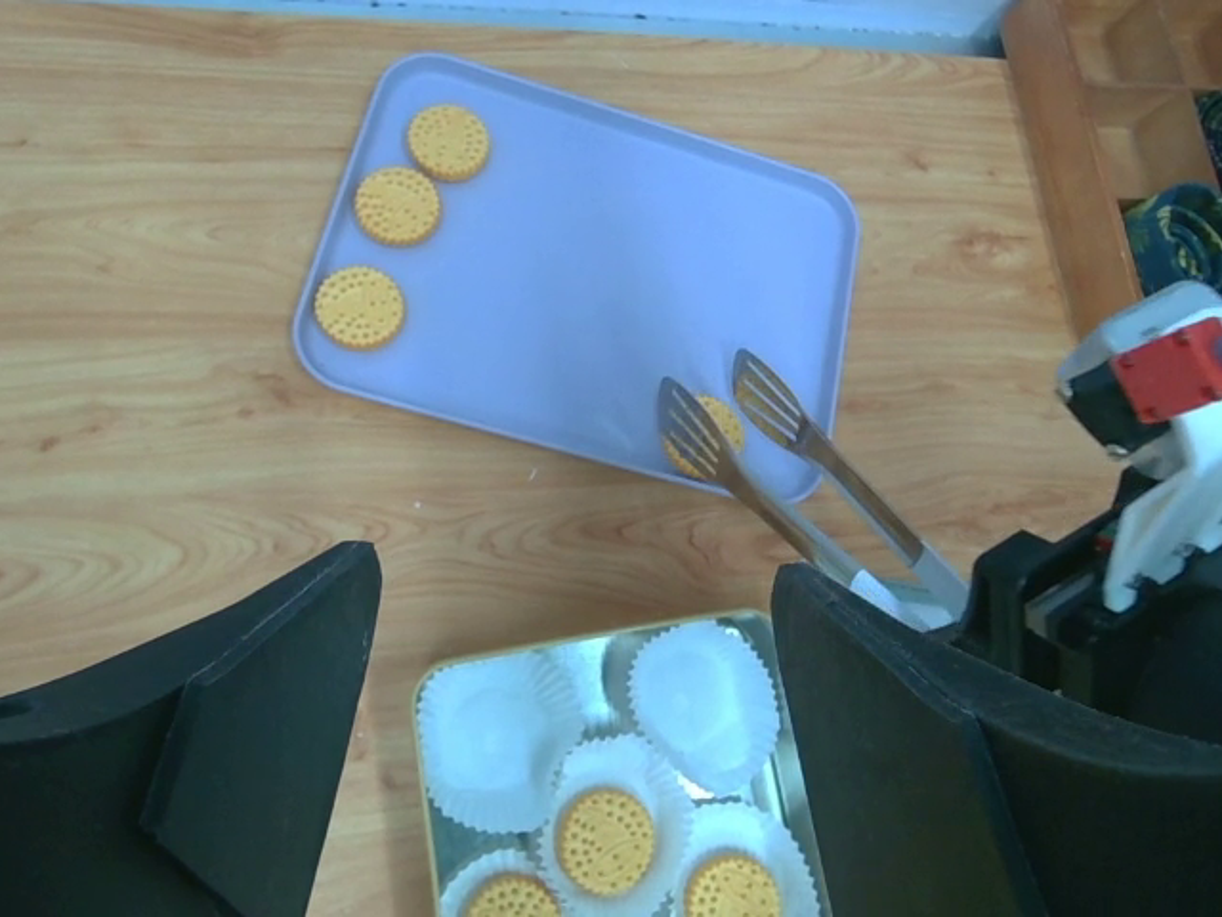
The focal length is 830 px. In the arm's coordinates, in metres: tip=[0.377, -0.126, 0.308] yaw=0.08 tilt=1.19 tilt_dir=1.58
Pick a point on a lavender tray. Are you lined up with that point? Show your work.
Lavender tray: at (592, 249)
Spot straight below the gripper: (479, 667)
Offset right in the picture: about 0.054 m
Offset up in the picture: about 0.245 m
Picture right, in the arm's axes = (cos(yaw), sin(yaw)) = (cos(0.08), sin(0.08)) = (0.997, 0.080)
Picture up, in the arm's axes = (-sin(yaw), cos(yaw)) = (-0.080, 0.997)
Move = offset right * picture right + offset up * picture up = 0.054 * (0.997, 0.080) + 0.245 * (-0.080, 0.997) = (0.034, 0.249) m
New position = tip + move = (0.377, -0.126) + (0.034, 0.249) = (0.411, 0.123) m
Length of the move = sqrt(0.034^2 + 0.249^2) = 0.251 m
Lined up (within 0.02 m)? 0.251 >= 0.02, so no
